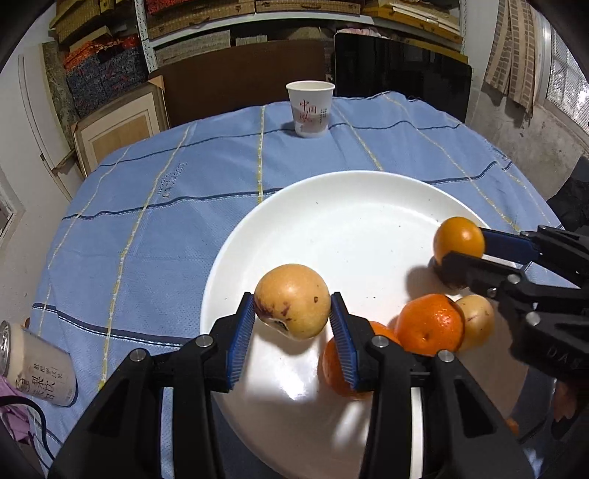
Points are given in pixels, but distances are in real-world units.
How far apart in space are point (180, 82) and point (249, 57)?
363 millimetres

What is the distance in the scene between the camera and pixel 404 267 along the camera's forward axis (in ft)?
0.561

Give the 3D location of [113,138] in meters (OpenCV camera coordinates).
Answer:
(-0.947, -0.557, 0.835)

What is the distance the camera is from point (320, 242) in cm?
18.6

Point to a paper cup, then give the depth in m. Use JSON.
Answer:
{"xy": [311, 108], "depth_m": 0.284}

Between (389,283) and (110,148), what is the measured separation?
1381 millimetres

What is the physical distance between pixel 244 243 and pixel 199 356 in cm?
10.1

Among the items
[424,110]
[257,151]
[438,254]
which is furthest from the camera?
[424,110]

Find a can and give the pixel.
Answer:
[33, 363]

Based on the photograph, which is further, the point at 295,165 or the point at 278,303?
the point at 295,165

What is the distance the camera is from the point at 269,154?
30.0 centimetres

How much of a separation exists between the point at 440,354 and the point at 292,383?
9.3 centimetres

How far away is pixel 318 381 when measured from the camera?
0.403 ft

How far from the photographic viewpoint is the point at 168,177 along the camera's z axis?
0.287 metres

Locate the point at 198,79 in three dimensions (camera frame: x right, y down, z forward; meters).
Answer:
(-0.450, -0.800, 0.824)

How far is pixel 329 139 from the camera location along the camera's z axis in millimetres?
321

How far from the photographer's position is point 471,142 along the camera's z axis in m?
0.317

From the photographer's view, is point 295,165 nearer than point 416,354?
No

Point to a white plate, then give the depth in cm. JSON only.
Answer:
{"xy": [331, 220], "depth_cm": 19.6}

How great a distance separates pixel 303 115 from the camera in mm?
298
